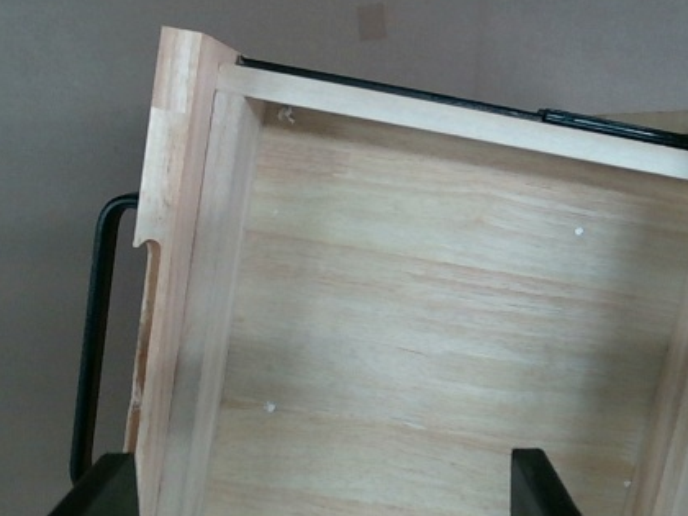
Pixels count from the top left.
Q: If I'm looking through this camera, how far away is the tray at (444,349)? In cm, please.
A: The photo places the tray at (444,349) at a depth of 38.1 cm.
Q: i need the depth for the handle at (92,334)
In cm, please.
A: The handle at (92,334) is at a depth of 32.4 cm.
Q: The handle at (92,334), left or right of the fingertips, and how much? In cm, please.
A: I need to move sideways to line up with the handle at (92,334), and the move is 12.7 cm to the left.
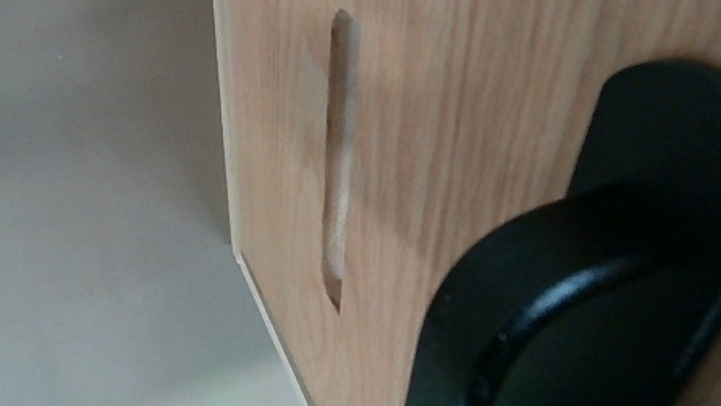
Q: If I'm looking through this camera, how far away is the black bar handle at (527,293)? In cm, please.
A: The photo places the black bar handle at (527,293) at a depth of 8.8 cm.
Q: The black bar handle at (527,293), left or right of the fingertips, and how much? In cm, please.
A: I need to move sideways to line up with the black bar handle at (527,293), and the move is 4.7 cm to the right.
